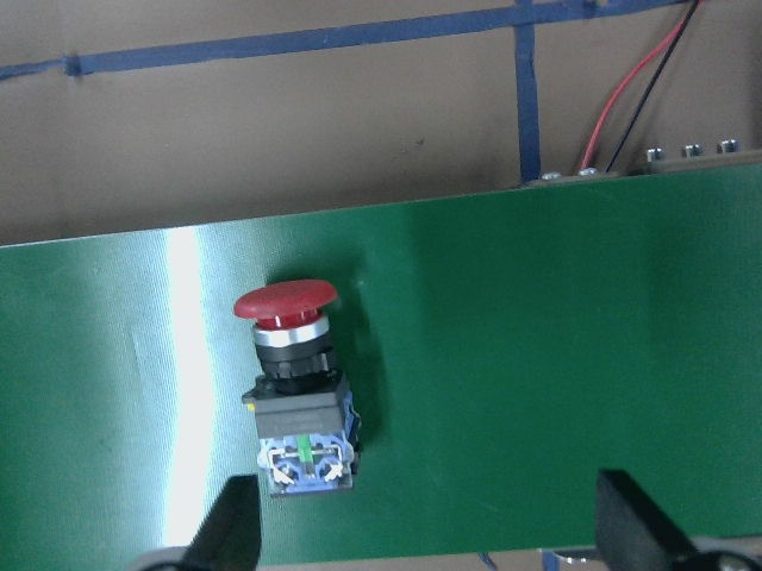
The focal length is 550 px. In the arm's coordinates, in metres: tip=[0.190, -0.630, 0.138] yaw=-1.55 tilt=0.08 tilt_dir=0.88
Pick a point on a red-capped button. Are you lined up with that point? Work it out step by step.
Red-capped button: pixel (287, 303)
Spot straight below the gripper: (423, 412)
Gap right in the picture ~ -0.049 m
Gap up in the picture ~ 0.050 m
Picture right, in the arm's axes = (cos(yaw), sin(yaw)) = (cos(-1.55), sin(-1.55)) = (0.021, -1.000)
Picture up, in the arm's axes = (-sin(yaw), cos(yaw)) = (1.000, 0.021)
Move = gap right * picture right + gap up * picture up = -0.049 * (0.021, -1.000) + 0.050 * (1.000, 0.021) = (0.049, 0.050) m
New position = tip + move = (0.190, -0.630) + (0.049, 0.050) = (0.239, -0.580) m
Distance to move = sqrt(0.049**2 + 0.050**2) = 0.070 m
Lined up (within 0.02 m)? 0.070 >= 0.02, so no
